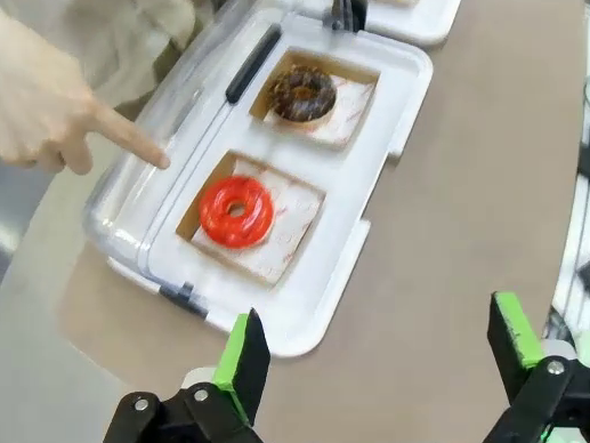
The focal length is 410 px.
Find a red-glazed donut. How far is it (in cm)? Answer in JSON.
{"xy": [237, 193], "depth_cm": 48.0}
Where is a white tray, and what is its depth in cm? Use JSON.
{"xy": [296, 309], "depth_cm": 45.3}
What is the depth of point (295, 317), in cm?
44.9
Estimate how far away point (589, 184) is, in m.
0.665
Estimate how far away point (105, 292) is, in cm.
47.1
